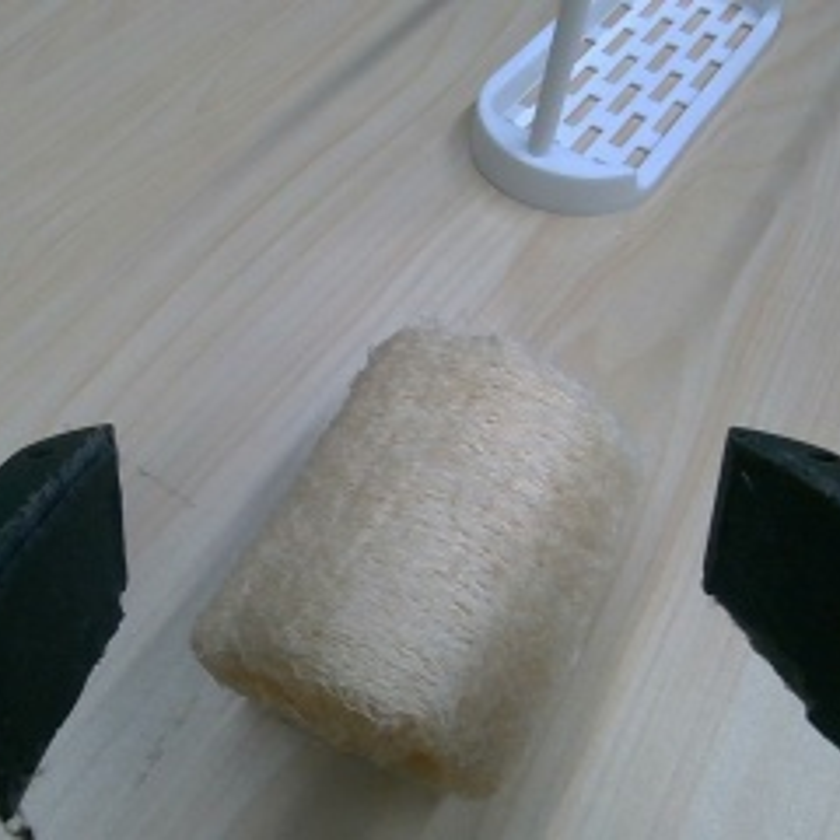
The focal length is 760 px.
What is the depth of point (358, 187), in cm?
25.5
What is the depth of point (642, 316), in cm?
22.6
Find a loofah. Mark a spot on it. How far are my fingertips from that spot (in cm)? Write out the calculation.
Where the fingertips would meet: at (415, 470), depth ≈ 11.4 cm
Loofah: at (393, 621), depth ≈ 11.7 cm
Forward = object depth - fingertip depth = 11.7 - 11.4 = 0.3 cm
Right of the fingertips ≈ -0.3 cm
Down from the fingertips ≈ 2.4 cm
Distance = √(forward² + right² + down²) = √(0.3² + (-0.3)² + 2.4²) = 2.4 cm
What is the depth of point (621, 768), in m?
0.16
